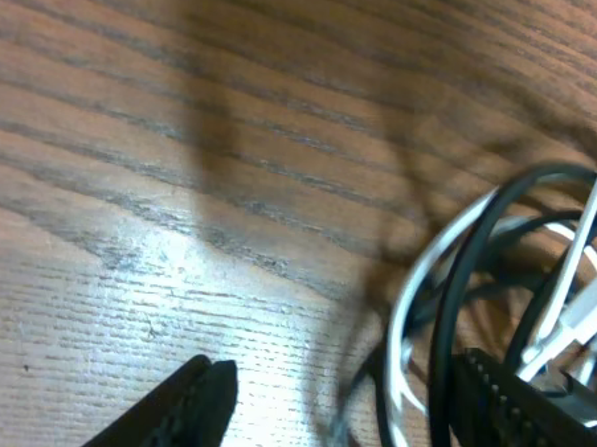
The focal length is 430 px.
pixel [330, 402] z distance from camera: 164 millimetres
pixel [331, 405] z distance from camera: 164 millimetres
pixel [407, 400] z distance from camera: 167 millimetres
